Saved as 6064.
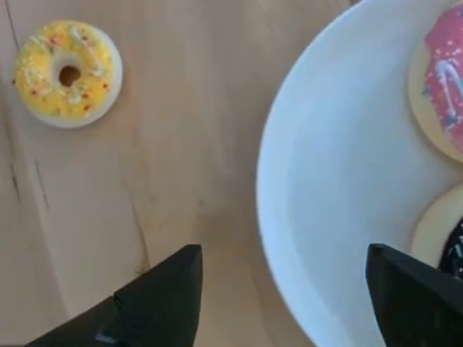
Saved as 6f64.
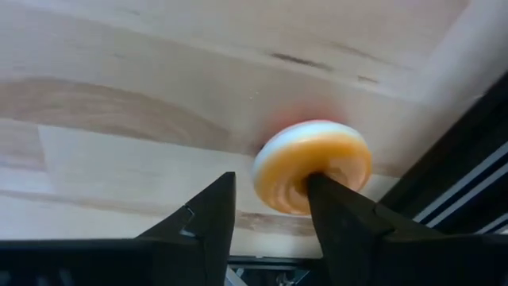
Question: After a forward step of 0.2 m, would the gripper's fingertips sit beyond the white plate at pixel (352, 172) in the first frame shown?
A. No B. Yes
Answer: B

